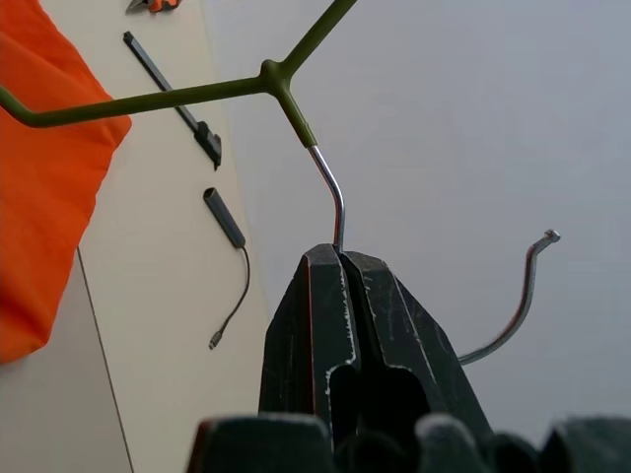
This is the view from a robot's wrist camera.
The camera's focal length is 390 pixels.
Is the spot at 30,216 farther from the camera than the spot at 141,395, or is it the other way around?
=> spot at 141,395
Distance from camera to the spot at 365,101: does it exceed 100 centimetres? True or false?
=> False.
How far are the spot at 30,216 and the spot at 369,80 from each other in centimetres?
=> 51.9
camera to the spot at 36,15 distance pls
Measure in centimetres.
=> 27.7
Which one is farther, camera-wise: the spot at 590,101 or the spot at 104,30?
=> spot at 590,101
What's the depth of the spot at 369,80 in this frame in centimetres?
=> 62.2
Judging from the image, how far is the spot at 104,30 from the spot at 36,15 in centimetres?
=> 14.6
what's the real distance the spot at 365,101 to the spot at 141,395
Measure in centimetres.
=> 51.1
